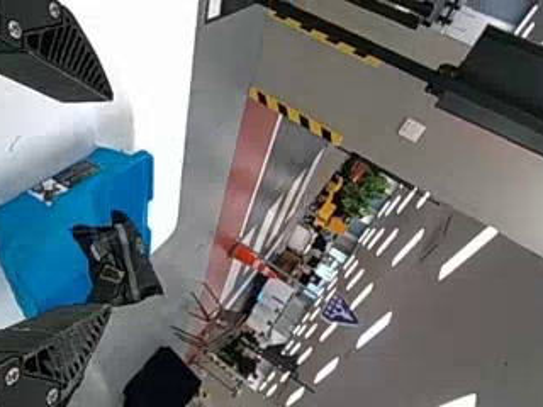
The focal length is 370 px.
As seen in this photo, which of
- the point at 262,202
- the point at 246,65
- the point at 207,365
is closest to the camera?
the point at 246,65

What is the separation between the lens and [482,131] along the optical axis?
2.183 meters

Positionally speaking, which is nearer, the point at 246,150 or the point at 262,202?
the point at 246,150

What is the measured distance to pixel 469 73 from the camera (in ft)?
4.663

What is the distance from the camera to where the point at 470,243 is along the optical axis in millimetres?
4895

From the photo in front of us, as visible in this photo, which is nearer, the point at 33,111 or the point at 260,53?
the point at 33,111

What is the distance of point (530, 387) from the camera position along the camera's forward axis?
2.587 meters

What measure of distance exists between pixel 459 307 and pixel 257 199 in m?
2.614

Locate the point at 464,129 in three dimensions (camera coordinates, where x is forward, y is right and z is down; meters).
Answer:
(2.226, 1.119, -0.433)

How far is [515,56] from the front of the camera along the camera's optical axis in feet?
4.489

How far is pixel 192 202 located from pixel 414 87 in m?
1.873

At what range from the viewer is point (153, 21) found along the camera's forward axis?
0.485m

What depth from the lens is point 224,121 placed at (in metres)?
2.758

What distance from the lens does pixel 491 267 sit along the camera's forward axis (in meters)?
4.066

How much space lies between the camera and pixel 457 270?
4750 millimetres

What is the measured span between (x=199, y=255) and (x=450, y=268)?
3273 millimetres

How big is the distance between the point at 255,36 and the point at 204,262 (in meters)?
2.774

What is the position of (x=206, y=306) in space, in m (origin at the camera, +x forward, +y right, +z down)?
(5.481, -0.994, 1.550)

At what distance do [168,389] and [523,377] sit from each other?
342.1 centimetres

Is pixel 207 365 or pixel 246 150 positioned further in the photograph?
pixel 207 365

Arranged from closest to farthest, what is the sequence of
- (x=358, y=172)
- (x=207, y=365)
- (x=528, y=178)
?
(x=528, y=178) < (x=207, y=365) < (x=358, y=172)

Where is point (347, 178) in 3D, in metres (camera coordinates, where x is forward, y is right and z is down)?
(11.289, 2.246, -0.746)

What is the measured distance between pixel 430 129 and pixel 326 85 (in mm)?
711
